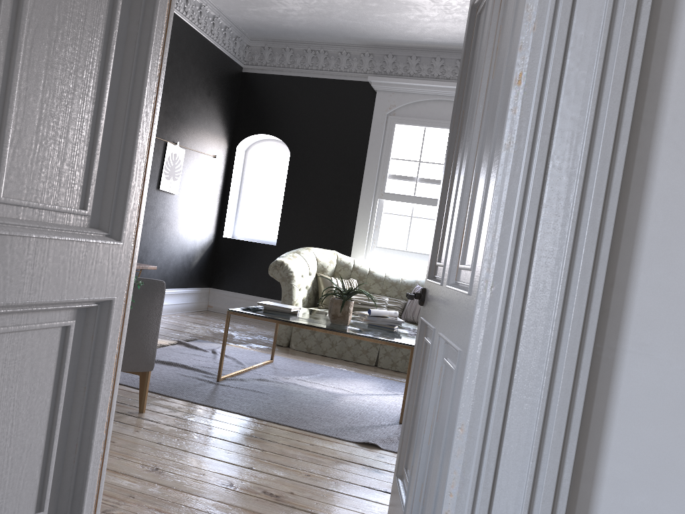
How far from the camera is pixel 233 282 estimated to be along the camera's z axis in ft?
27.9

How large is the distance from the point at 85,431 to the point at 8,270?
60 centimetres

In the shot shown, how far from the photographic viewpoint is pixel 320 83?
820 centimetres

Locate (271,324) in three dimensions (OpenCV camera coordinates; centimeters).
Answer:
(-97, 76, 818)

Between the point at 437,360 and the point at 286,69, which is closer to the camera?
the point at 437,360

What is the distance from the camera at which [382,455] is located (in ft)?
11.3

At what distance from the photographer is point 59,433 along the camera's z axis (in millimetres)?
1668

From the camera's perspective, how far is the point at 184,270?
786 centimetres

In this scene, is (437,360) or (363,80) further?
(363,80)

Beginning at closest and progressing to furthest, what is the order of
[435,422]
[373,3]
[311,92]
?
[435,422]
[373,3]
[311,92]

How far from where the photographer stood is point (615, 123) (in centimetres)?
78

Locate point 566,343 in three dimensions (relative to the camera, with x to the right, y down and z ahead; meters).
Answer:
(0.30, 0.10, 0.80)

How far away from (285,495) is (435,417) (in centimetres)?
107

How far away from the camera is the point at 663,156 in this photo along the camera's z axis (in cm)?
81

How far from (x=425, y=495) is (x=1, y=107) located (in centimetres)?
163

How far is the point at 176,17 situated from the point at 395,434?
17.8 feet

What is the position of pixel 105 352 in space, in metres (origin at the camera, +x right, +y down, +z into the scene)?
(-0.69, 0.24, 1.74)

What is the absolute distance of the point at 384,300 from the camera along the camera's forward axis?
6867 millimetres

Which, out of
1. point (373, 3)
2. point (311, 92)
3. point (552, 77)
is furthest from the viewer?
point (311, 92)

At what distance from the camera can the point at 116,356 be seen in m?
1.79

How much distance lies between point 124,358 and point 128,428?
40cm

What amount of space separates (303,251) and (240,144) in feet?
7.88
